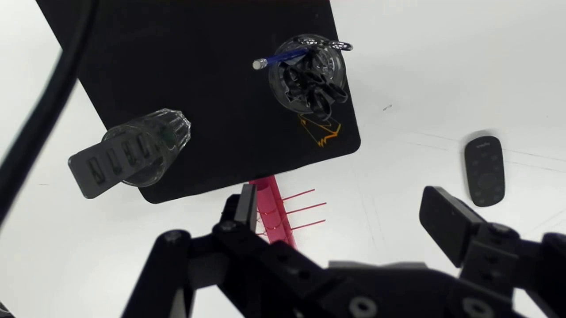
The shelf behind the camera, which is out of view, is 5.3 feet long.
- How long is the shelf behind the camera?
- The shelf behind the camera is 5.3 feet long.
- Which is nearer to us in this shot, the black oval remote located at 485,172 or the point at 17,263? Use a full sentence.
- Weighing the black oval remote located at 485,172 against the point at 17,263 for camera distance, the nearer is the black oval remote located at 485,172.
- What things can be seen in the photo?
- Black mat, two clear cups with things in them, pink object with thin prongs, dark remote, black cable, gripper
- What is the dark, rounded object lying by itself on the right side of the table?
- A small remote control
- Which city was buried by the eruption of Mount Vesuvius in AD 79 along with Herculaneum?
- Pompeii was buried by that eruption along with Herculaneum.
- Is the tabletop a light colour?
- Yes, it's white.
